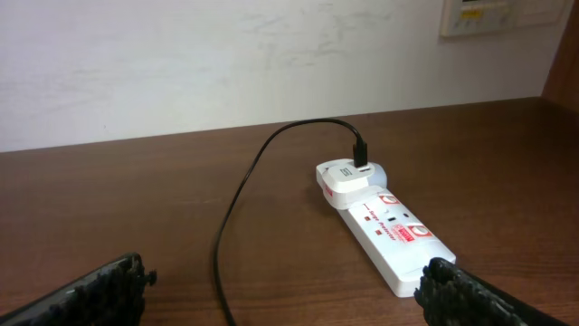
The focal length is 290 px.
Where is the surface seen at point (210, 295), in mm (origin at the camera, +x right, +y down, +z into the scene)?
(-73, 127, 280)

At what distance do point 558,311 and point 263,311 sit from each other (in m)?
0.243

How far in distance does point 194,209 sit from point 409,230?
10.59 inches

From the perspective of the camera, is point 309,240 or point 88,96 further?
point 88,96

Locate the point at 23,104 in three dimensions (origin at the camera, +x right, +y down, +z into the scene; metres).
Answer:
(-0.521, -0.114, 0.574)

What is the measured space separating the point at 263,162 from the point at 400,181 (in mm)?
213

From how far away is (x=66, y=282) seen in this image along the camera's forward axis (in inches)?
12.19

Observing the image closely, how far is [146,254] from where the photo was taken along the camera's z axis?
33.3 cm

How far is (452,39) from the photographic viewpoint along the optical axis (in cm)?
55.3

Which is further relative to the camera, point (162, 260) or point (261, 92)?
point (261, 92)

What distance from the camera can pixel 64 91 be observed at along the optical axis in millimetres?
565

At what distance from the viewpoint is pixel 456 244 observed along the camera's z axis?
304 millimetres

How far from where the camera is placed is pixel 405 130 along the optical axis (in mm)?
540

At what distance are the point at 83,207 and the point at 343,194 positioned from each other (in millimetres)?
373

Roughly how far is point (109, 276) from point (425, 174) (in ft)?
1.375

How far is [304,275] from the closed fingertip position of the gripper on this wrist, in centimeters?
21.1

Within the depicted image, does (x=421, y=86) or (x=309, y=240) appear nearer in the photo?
(x=309, y=240)

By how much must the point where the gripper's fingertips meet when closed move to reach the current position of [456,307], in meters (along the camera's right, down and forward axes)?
(0.046, 0.004, -0.016)

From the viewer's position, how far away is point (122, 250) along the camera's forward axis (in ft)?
1.121

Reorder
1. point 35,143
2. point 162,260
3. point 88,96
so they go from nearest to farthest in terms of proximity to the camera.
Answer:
point 162,260 → point 88,96 → point 35,143

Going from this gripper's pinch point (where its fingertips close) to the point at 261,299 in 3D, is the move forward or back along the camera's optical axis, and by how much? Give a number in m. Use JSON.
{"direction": "forward", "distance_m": 0.177}

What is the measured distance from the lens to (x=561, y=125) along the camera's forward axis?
50.5cm

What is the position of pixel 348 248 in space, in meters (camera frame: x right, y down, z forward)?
(0.066, 0.092, 0.314)

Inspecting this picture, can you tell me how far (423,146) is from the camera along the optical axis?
1.594 ft

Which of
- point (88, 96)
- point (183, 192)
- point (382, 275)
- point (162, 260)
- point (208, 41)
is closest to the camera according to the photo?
point (382, 275)

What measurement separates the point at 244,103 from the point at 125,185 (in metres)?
0.267

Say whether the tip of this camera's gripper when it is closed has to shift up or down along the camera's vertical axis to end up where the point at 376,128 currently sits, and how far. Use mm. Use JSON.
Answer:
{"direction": "up", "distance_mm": 100}
